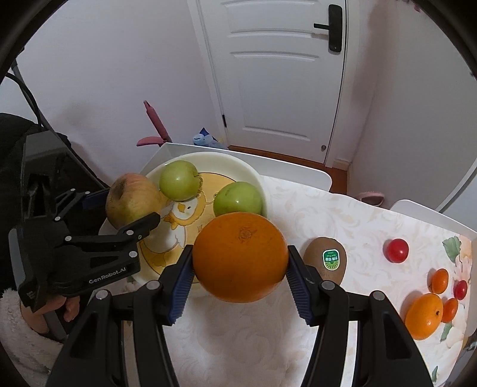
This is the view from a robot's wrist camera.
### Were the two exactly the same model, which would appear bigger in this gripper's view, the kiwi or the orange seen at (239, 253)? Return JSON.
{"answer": "the orange"}

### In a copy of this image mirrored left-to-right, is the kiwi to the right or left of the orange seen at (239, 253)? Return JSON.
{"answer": "left"}

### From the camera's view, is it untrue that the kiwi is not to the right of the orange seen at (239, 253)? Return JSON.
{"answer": "yes"}

